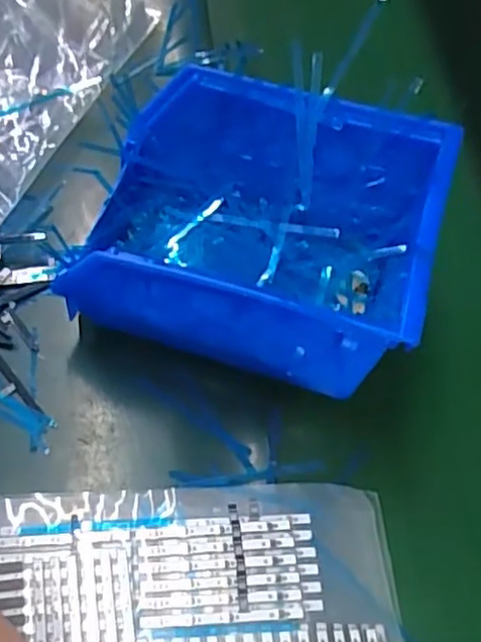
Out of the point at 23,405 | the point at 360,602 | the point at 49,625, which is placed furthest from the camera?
the point at 23,405

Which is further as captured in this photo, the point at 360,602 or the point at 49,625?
the point at 360,602

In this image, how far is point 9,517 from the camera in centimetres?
26.2

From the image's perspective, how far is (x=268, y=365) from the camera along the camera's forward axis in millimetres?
302

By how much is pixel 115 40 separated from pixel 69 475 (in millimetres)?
259

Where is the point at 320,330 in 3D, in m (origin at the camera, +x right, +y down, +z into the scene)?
(0.027, 0.004, 0.254)

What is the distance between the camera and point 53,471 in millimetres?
279

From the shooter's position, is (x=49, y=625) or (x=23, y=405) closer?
(x=49, y=625)

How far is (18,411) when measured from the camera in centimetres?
28.9

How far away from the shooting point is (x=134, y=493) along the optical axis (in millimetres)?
274

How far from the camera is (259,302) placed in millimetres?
251

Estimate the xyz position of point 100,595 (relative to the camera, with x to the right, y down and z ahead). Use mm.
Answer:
(-53, 104, 250)

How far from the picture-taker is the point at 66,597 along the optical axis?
0.247 m

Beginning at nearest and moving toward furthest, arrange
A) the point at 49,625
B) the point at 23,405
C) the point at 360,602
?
the point at 49,625, the point at 360,602, the point at 23,405

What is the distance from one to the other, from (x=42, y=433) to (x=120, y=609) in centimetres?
8.1

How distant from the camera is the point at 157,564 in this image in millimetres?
258

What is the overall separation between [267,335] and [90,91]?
0.619 feet

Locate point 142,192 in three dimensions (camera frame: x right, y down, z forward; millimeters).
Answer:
(-48, -61, 325)

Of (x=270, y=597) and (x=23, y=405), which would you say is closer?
(x=270, y=597)

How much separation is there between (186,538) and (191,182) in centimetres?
16.5

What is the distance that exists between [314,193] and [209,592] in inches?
7.14

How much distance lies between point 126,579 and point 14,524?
5.1 centimetres

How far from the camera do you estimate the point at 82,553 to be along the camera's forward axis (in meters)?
0.256
